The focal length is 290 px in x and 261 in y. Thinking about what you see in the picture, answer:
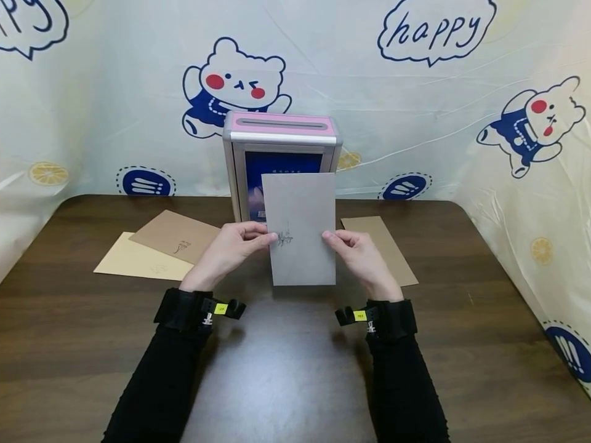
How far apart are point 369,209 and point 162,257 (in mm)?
519

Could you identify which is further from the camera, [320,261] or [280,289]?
[280,289]

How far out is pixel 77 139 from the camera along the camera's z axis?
61.1 cm

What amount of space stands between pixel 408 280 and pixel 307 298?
0.222m

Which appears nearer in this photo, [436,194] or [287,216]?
[287,216]

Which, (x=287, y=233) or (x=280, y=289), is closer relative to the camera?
(x=287, y=233)

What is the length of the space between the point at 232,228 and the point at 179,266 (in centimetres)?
20.9

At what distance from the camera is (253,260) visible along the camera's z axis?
595mm

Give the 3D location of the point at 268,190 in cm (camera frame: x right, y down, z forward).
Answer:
(-4.0, -5.2, 44.4)

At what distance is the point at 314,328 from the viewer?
524mm

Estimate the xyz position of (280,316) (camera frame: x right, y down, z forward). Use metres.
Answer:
(-0.026, 0.196, 0.538)

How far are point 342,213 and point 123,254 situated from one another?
0.501m

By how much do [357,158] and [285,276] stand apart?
13.80 inches

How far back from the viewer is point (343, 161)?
66.2 centimetres

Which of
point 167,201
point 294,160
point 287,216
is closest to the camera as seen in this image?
point 287,216

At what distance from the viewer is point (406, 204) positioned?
32.16 inches

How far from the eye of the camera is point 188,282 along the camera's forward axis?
1.322 feet

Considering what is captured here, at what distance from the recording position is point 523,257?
1.886ft

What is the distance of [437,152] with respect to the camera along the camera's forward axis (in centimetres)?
67.0

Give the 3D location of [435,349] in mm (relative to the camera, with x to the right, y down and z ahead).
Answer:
(255, 260, 505)

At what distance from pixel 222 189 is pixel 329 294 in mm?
391

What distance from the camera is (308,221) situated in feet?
1.528

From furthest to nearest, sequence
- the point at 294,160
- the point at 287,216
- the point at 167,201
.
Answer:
the point at 167,201 > the point at 294,160 > the point at 287,216
